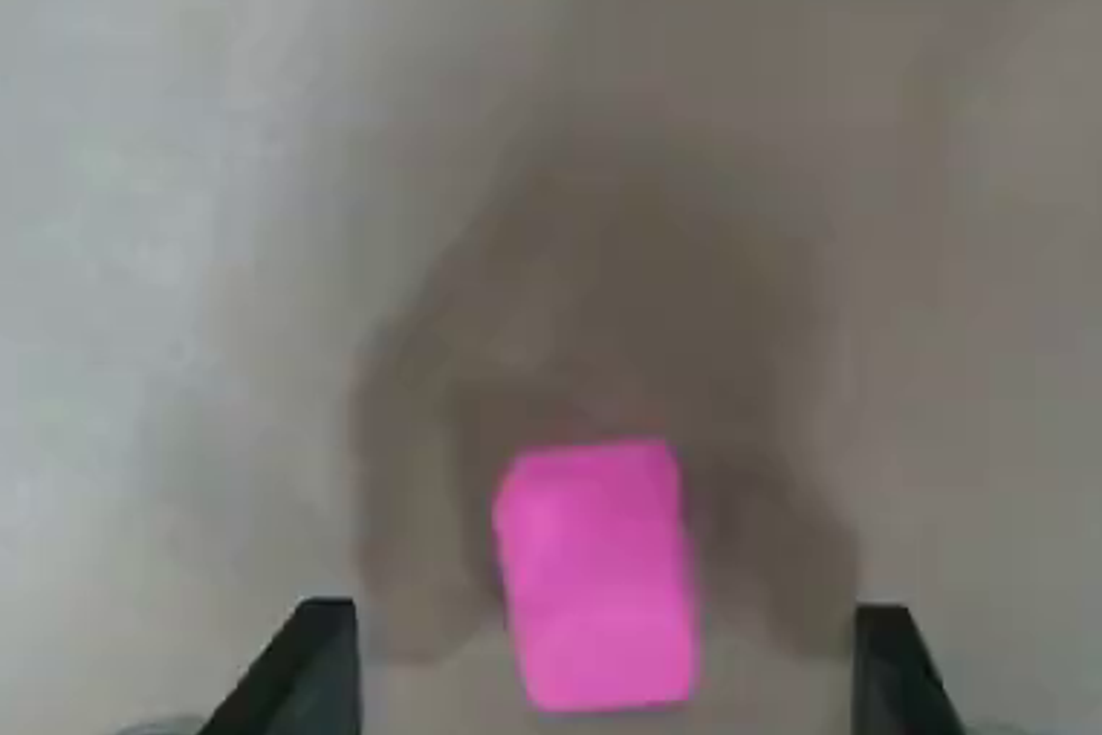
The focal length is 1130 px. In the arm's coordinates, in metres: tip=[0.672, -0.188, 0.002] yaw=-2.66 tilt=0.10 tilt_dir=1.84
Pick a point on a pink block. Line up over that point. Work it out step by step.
Pink block: pixel (597, 577)
Spot straight below the gripper: (610, 640)
Error right in the image: about 0.000 m
Error up in the image: about 0.016 m
Image right, in the arm's axes = (cos(yaw), sin(yaw)) = (cos(-2.66), sin(-2.66)) = (-0.886, -0.463)
Image up, in the arm's axes = (-sin(yaw), cos(yaw)) = (0.463, -0.886)
Move = error right * image right + error up * image up = 0.000 * (-0.886, -0.463) + 0.016 * (0.463, -0.886) = (0.007, -0.014) m
New position = tip + move = (0.672, -0.188) + (0.007, -0.014) = (0.679, -0.202) m
Length of the move = sqrt(0.007^2 + (-0.014)^2) = 0.016 m
Lined up before the move (within 0.02 m)? 0.016 < 0.02, so yes
